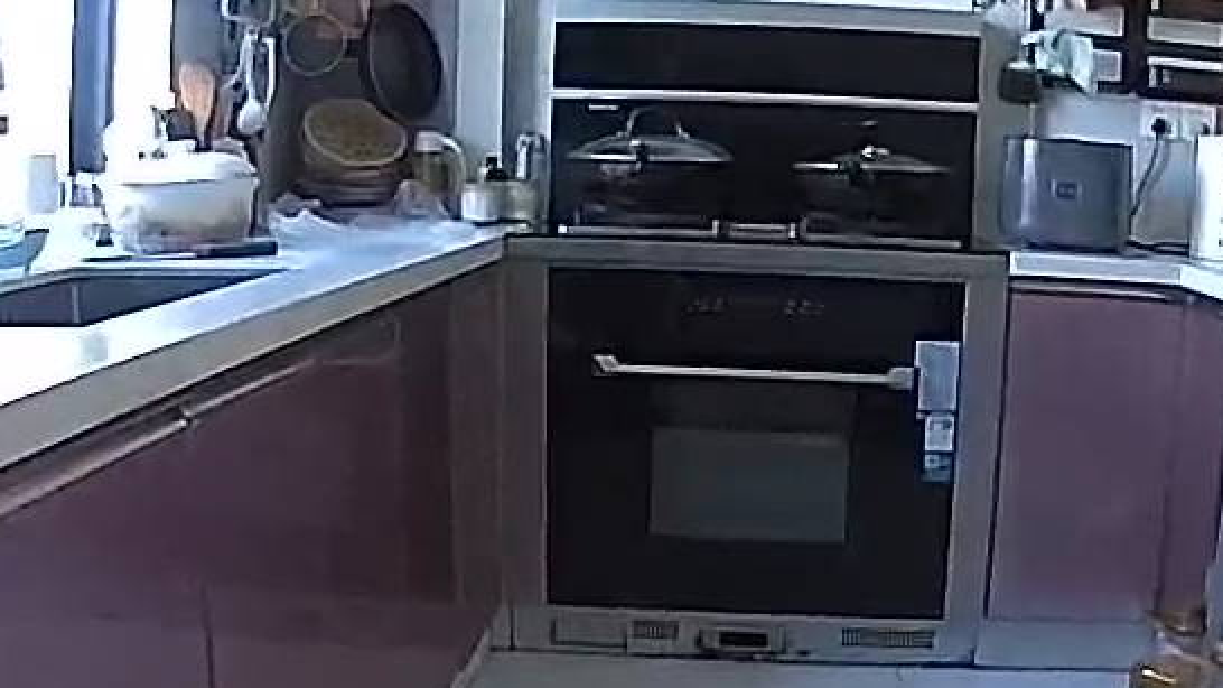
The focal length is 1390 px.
Can the camera see the oven right now? Reply YES or NO.
YES

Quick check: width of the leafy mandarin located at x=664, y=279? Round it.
This image doesn't seem to have a leafy mandarin in it.

